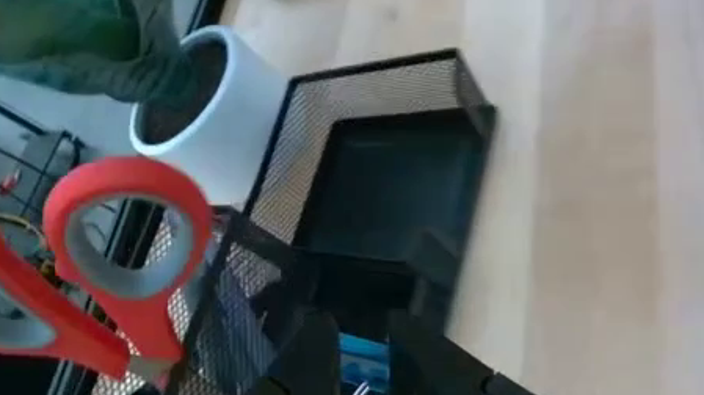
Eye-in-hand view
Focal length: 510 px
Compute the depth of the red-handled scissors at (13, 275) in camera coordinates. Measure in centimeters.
12.2

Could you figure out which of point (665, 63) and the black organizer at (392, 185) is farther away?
black organizer at (392, 185)

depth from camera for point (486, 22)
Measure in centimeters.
31.1

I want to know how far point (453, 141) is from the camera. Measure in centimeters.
27.8

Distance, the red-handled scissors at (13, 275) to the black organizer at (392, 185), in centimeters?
19.9

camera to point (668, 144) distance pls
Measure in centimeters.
22.5

